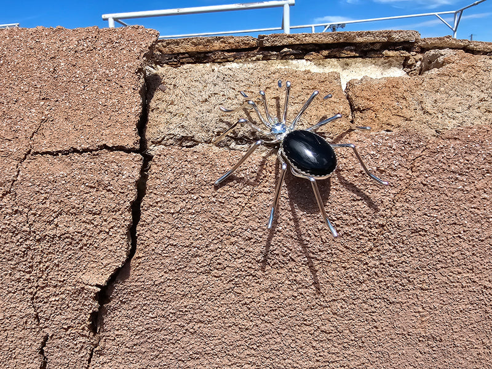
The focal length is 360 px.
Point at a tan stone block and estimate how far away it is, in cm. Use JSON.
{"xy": [223, 89], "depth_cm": 20.0}
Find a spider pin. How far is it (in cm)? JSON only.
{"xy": [294, 148], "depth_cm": 17.5}
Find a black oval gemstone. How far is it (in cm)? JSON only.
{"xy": [309, 153], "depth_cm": 17.2}
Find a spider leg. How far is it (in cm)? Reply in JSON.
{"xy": [277, 191], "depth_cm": 17.8}
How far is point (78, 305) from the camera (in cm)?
18.6
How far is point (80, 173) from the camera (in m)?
0.184
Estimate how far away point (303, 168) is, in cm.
17.1
